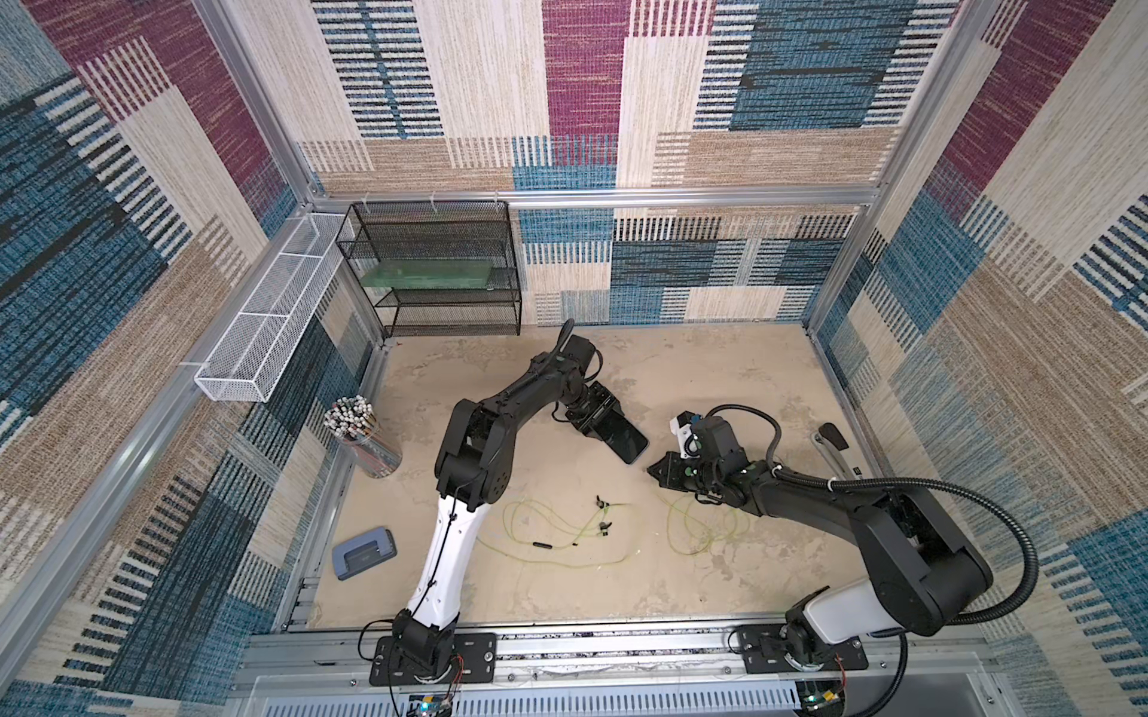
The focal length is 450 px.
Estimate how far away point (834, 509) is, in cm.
52.7
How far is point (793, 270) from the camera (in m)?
1.150
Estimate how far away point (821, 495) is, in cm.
55.5
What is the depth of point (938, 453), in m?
0.847
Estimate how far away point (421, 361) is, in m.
1.171
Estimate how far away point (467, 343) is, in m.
1.212
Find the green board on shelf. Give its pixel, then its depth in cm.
(394, 273), 99.6 cm
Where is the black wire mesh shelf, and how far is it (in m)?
(420, 264), 1.085 m
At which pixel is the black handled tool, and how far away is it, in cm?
(827, 437), 96.1 cm
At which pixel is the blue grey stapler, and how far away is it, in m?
(373, 546), 0.848 m
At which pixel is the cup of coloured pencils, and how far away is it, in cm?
(376, 453), 91.2 cm
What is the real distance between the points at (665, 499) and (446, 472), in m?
0.485
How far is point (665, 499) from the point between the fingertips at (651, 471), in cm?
6.8
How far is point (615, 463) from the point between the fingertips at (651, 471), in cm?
9.9
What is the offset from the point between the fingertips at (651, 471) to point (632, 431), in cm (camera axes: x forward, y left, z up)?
6.3, 3.0, 7.2
